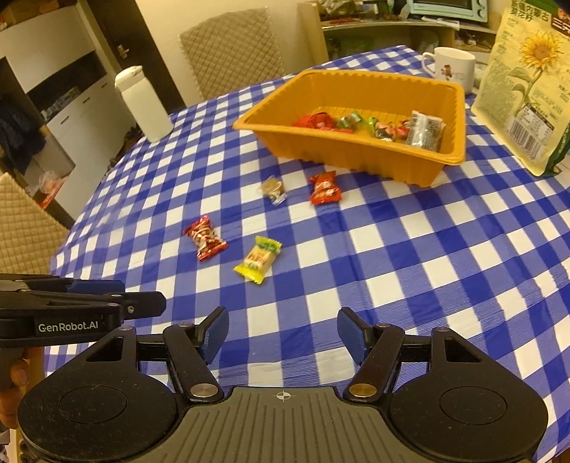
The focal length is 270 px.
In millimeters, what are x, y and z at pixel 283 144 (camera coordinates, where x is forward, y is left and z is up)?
(335, 2, 111)

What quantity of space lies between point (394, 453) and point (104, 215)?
1.700 feet

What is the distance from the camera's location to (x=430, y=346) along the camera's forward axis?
73mm

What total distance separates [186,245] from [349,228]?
0.619 feet

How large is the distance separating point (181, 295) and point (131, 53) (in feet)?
10.659

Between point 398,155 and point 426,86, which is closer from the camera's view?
point 398,155

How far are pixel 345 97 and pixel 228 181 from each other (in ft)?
0.797

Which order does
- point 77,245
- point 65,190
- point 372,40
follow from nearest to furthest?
1. point 77,245
2. point 372,40
3. point 65,190

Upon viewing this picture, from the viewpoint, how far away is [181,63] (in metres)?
1.147

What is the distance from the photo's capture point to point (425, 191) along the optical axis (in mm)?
270

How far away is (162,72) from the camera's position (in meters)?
2.400

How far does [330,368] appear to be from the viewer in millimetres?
184

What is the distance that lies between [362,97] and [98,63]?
3.201m

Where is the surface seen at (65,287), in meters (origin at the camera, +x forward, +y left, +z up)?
(0.162, 0.178, -0.042)

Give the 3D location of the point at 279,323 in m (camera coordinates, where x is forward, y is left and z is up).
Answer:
(0.222, 0.004, -0.078)

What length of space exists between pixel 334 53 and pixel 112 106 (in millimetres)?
2451

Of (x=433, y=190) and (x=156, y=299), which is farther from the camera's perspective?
(x=433, y=190)

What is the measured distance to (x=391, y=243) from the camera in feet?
0.798

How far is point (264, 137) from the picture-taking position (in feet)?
1.105

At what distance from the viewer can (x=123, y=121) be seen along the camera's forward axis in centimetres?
247.0

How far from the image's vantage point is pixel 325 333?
0.206 metres

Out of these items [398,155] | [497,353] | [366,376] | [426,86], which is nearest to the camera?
[366,376]

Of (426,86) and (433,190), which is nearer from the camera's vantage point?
(433,190)
